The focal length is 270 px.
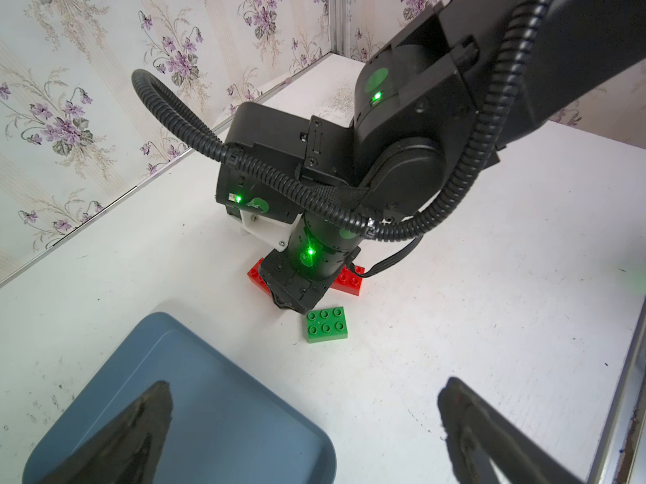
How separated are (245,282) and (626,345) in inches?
17.79

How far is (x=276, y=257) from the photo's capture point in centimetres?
26.9

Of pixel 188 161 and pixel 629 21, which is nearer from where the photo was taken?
pixel 629 21

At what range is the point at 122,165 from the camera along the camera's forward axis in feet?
1.67

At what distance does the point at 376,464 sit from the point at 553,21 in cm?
33.1

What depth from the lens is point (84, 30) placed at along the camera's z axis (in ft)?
1.28

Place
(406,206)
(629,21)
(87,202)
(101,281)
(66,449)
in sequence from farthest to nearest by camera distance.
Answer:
(87,202), (101,281), (66,449), (406,206), (629,21)

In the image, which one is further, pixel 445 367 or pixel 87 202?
pixel 87 202

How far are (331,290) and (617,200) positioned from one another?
43.3cm

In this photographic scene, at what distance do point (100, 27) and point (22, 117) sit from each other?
0.18 m

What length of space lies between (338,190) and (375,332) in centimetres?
22.7

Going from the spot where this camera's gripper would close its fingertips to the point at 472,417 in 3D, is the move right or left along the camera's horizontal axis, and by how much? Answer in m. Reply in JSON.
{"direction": "right", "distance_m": 0.048}

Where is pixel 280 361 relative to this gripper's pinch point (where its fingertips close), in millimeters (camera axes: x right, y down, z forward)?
(-48, 86, 234)

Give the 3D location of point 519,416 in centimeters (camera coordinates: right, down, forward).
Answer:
(19.8, 16.6, 29.0)

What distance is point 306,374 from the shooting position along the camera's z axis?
12.62 inches

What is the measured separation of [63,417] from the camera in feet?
0.89

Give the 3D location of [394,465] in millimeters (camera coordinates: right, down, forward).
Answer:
(69, 205, 274)

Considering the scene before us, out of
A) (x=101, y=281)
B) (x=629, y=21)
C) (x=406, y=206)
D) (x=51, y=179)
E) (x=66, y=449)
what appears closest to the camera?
(x=629, y=21)

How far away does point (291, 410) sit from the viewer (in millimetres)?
295

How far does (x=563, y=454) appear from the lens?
27.3cm

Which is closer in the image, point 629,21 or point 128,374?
point 629,21

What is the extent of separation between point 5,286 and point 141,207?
233mm

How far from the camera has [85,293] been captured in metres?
0.40

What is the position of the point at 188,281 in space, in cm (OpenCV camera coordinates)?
(-20.1, 5.5, 39.5)

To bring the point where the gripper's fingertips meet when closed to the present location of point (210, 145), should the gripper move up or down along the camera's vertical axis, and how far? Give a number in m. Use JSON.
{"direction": "up", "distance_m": 0.095}

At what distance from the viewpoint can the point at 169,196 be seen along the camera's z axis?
0.49 meters

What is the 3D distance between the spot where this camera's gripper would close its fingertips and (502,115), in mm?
122
